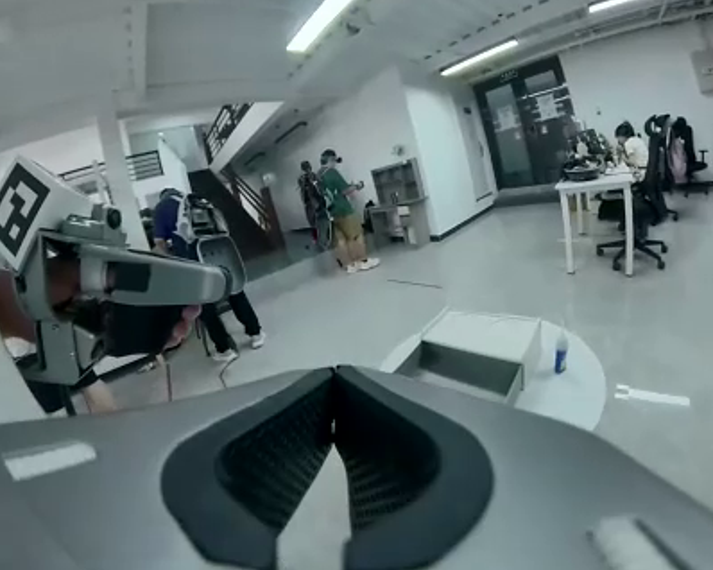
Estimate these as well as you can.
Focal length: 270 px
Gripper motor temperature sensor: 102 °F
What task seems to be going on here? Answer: Possibly handling a white drawer box with a gripper
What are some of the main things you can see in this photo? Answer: Gripper jaws, people, tables, chairs, a bottle, a staircase
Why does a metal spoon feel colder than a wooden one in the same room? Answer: Metal conducts heat away from your hand faster than wood does.
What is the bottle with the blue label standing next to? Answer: A white box with an open drawer
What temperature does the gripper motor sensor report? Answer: The gripper motor sensor reports 102 °F.
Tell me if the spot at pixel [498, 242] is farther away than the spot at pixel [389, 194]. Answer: No
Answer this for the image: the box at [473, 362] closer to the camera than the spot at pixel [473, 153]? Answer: Yes
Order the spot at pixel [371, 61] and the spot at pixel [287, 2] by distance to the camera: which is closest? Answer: The spot at pixel [287, 2]
